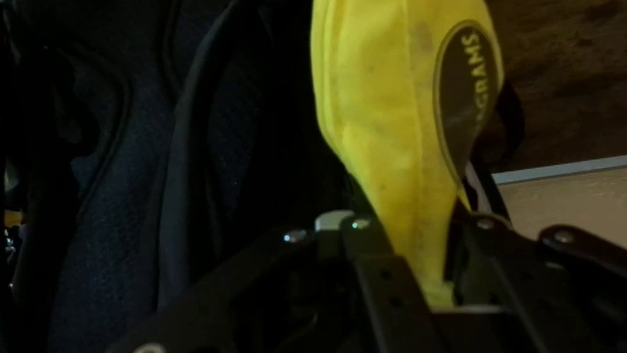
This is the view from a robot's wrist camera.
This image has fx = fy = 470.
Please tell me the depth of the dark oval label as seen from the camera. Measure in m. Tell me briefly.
About 0.124 meters from the camera.

